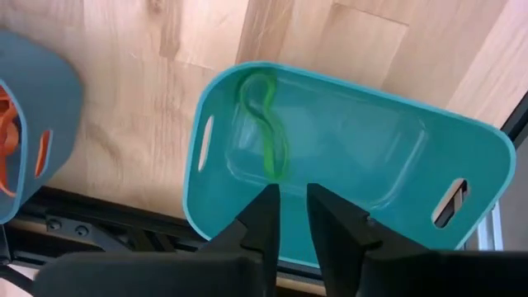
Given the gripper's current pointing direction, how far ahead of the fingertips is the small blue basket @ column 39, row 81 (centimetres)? 4.9 cm
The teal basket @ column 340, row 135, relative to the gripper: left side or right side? Right
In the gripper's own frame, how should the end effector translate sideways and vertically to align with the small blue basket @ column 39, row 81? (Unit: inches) 5.2 in left, then 1.7 in up
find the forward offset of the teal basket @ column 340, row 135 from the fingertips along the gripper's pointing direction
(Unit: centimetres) 8.0 cm
